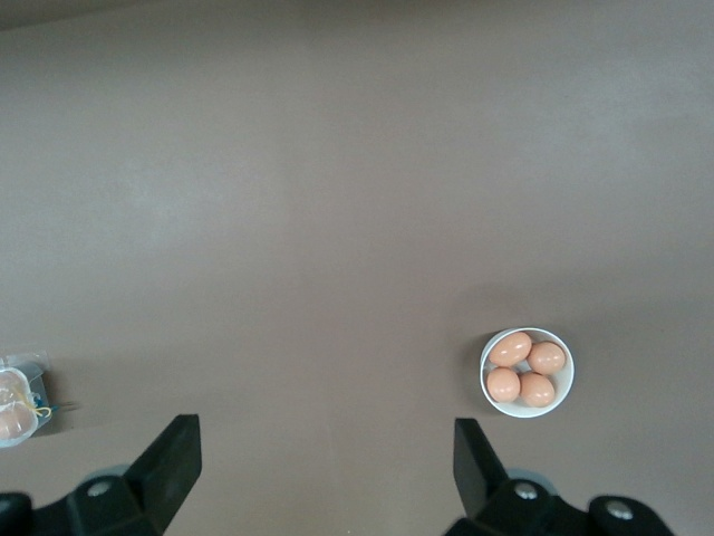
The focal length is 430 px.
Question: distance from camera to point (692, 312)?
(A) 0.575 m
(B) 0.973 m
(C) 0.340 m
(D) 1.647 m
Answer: (A) 0.575 m

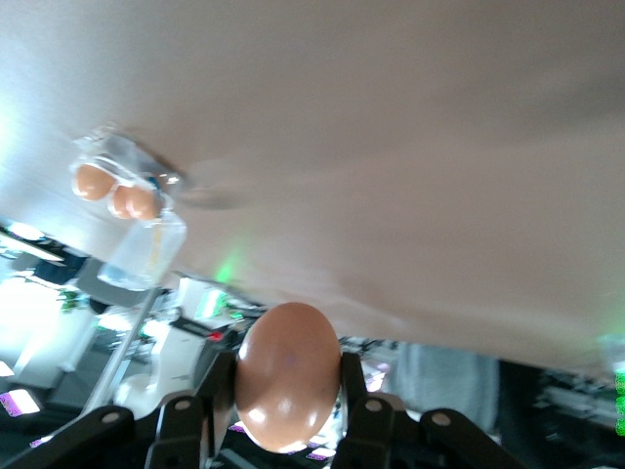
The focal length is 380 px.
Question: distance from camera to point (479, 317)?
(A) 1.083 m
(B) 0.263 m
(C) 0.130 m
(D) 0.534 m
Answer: (D) 0.534 m

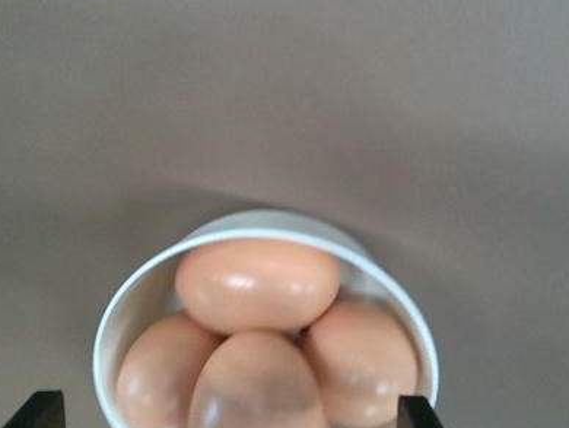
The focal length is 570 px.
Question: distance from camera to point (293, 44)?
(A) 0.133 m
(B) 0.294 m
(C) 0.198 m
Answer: (C) 0.198 m

